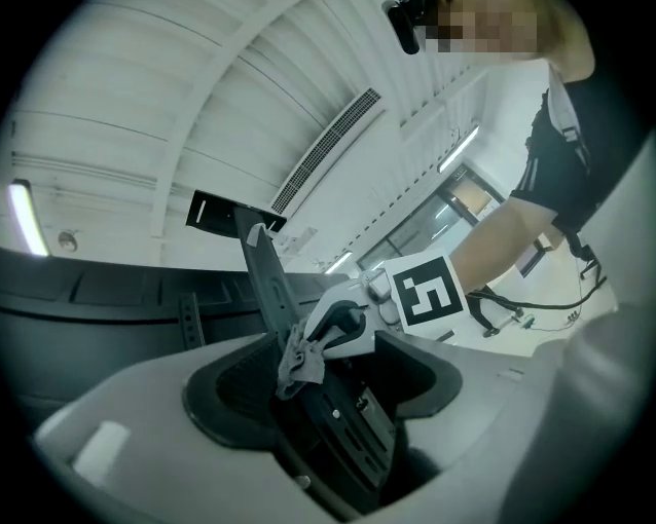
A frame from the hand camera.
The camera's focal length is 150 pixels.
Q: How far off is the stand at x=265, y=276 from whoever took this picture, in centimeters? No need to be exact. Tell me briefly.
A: The stand at x=265, y=276 has a depth from the camera of 25 cm.
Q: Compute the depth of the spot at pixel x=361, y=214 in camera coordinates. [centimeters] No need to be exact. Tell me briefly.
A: The depth of the spot at pixel x=361, y=214 is 286 cm.
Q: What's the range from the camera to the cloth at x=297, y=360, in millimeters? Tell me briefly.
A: The estimated depth of the cloth at x=297, y=360 from the camera is 161 mm.
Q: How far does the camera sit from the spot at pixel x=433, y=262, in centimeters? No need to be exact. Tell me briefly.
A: Looking through the camera, the spot at pixel x=433, y=262 is about 13 cm away.
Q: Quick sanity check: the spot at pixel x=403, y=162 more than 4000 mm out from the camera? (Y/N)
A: N
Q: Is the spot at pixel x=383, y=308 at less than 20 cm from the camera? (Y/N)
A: Y
